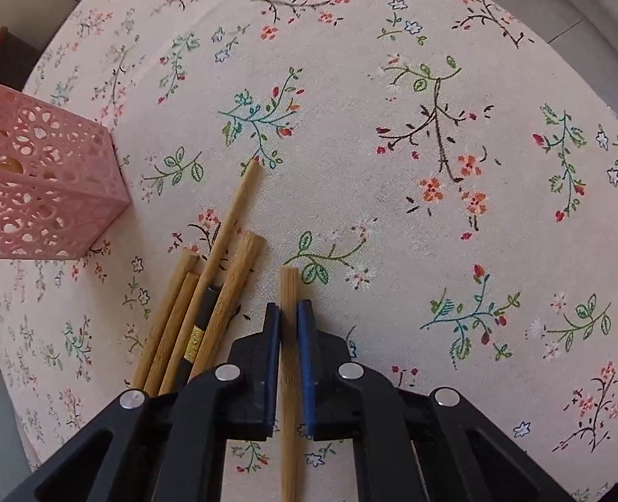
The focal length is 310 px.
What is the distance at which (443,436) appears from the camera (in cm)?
5.5

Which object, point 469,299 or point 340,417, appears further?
point 469,299

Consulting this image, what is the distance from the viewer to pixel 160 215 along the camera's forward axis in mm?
149

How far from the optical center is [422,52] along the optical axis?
4.54 inches

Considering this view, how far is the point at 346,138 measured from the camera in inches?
4.92

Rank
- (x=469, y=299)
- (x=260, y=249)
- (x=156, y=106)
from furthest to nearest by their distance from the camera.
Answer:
1. (x=156, y=106)
2. (x=260, y=249)
3. (x=469, y=299)

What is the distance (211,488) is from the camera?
0.043 metres

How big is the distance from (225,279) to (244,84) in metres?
0.098

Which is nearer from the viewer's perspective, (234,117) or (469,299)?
(469,299)

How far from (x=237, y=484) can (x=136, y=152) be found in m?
0.204

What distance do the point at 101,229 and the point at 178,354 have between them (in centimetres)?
9.1

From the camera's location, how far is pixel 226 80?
141mm

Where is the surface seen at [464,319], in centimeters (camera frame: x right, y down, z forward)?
(6.3, 2.8, 11.2)

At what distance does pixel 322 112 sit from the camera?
0.128m

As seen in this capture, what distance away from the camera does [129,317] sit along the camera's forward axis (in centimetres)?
15.5

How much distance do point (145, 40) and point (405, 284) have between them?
0.233 metres

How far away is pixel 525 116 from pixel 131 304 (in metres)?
0.225

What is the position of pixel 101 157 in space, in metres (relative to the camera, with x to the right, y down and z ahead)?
(-0.122, -0.054, 0.145)

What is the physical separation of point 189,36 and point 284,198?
0.432 feet

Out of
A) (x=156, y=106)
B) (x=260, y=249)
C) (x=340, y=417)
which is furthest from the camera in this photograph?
(x=156, y=106)

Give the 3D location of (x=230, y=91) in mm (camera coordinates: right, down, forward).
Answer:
(-40, -82, 140)

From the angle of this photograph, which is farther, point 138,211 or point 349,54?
point 138,211

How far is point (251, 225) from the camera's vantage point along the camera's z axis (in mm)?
135
